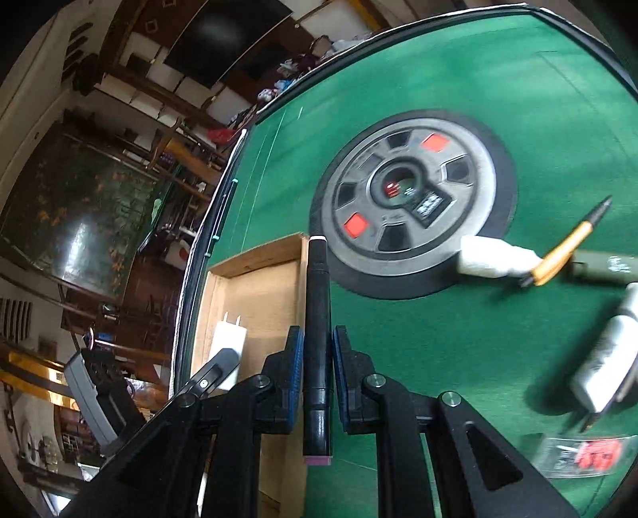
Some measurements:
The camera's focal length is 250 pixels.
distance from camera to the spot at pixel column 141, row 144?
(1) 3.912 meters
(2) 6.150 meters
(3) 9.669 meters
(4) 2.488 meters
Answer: (4) 2.488 meters
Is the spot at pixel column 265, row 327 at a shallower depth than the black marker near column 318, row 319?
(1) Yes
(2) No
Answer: (2) No
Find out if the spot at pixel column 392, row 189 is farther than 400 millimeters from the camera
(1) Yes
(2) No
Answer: (2) No
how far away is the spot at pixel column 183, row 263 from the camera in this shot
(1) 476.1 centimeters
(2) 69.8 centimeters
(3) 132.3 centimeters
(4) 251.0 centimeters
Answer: (4) 251.0 centimeters
